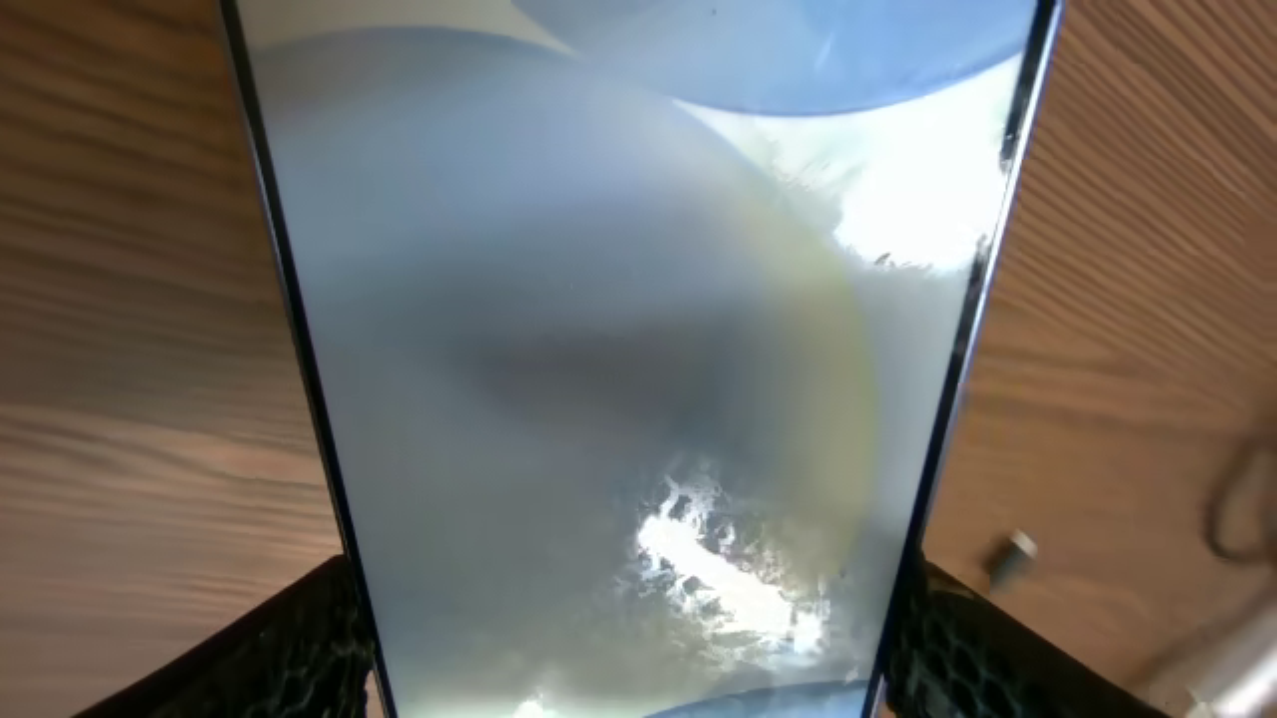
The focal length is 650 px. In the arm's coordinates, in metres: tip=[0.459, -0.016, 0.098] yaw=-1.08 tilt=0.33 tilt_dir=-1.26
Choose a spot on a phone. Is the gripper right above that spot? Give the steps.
Phone: at (621, 340)
Where the gripper would land: (633, 590)
Error right in the image ≈ -0.002 m
Error up in the image ≈ 0.043 m
Image right, in the arm's axes = (cos(yaw), sin(yaw)) = (cos(-1.08), sin(-1.08)) = (0.471, -0.882)
Image up, in the arm's axes = (-sin(yaw), cos(yaw)) = (0.882, 0.471)
Move = error right × image right + error up × image up = -0.002 × (0.471, -0.882) + 0.043 × (0.882, 0.471) = (0.037, 0.022) m
Goal = tip + move = (0.459, -0.016) + (0.037, 0.022) = (0.496, 0.006) m
Distance to move = √(0.037² + 0.022²) = 0.043 m
Lined up (within 0.02 m)? 0.043 ≥ 0.02, so no
